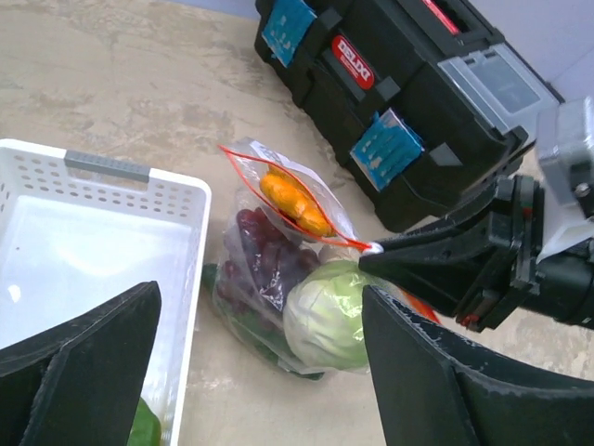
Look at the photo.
depth of point 121,116 - 51 cm.
measured depth of point 335,20 - 49 cm.
point 290,257 distance from viewpoint - 35 cm.
estimated 3D distance, point 335,20 to point 110,385 - 49 cm.
d(point 290,257, point 353,323) - 8 cm.
point 452,371 z-depth - 7 cm.
point 110,385 depth - 10 cm.
depth of point 353,323 - 31 cm.
